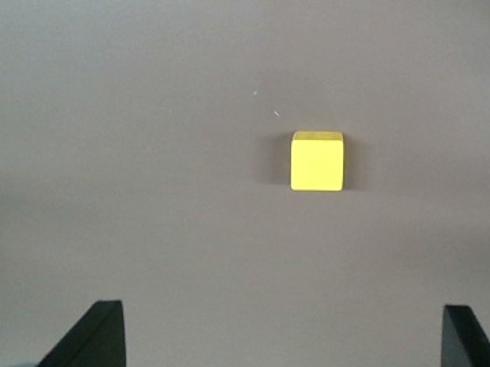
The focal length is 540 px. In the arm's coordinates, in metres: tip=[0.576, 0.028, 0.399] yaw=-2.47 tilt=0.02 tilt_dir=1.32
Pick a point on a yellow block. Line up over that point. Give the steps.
Yellow block: pixel (318, 150)
Going straight down, the gripper lands at: (317, 127)
Gap right in the picture: about 0.002 m
Gap up in the picture: about -0.015 m
Picture right, in the arm's axes = (cos(yaw), sin(yaw)) = (cos(-2.47), sin(-2.47)) = (-0.783, -0.622)
Picture up, in the arm's axes = (-sin(yaw), cos(yaw)) = (0.622, -0.783)
Move = gap right * picture right + gap up * picture up = 0.002 * (-0.783, -0.622) + (-0.015) * (0.622, -0.783) = (-0.011, 0.011) m
New position = tip + move = (0.576, 0.028) + (-0.011, 0.011) = (0.565, 0.039) m
Length of the move = sqrt((-0.011)^2 + 0.011^2) = 0.016 m
Already lined up (within 0.02 m)? 0.016 < 0.02, so yes
